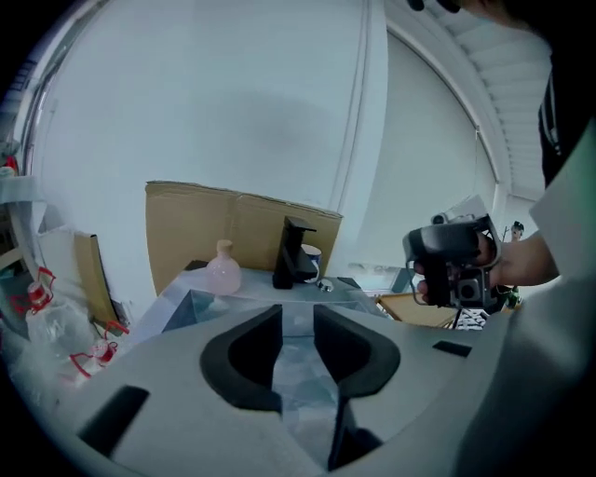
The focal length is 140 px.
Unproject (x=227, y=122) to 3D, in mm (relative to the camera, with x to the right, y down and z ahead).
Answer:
(-207, -334, 318)

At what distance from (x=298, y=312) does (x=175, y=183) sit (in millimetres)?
482

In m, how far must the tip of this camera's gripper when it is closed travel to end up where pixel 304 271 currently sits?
0.105

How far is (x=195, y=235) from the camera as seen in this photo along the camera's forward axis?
0.354 meters

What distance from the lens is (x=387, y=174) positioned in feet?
1.975

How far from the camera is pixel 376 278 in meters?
1.119

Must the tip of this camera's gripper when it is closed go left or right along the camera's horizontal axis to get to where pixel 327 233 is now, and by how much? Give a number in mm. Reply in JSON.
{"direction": "right", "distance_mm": 80}

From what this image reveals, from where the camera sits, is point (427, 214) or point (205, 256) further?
point (427, 214)

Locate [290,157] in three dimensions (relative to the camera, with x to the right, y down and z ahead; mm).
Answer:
(-25, -234, 385)

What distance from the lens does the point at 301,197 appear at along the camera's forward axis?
0.422 metres

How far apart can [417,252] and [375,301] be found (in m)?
0.621

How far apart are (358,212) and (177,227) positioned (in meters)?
0.567

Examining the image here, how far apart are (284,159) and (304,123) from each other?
137mm

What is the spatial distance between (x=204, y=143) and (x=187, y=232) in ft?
0.868

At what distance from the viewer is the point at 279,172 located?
0.392 meters

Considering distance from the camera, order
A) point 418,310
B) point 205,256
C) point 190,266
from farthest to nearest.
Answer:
1. point 418,310
2. point 205,256
3. point 190,266

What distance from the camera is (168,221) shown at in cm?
33.0

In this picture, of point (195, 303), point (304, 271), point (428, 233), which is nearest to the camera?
point (428, 233)

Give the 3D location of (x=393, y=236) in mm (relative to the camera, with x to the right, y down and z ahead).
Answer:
(534, -2, 704)

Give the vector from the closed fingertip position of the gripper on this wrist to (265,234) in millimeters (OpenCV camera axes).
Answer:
(-100, -60, 279)

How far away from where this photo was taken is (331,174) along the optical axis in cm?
41.9

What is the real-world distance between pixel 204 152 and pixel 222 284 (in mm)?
370

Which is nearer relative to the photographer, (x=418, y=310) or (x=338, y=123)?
(x=338, y=123)

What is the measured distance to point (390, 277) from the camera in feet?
3.758

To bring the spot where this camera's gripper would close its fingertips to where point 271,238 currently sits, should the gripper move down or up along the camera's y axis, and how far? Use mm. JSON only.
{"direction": "up", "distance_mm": 49}

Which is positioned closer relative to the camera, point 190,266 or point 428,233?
point 428,233

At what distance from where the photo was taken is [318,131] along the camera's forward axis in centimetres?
37.8
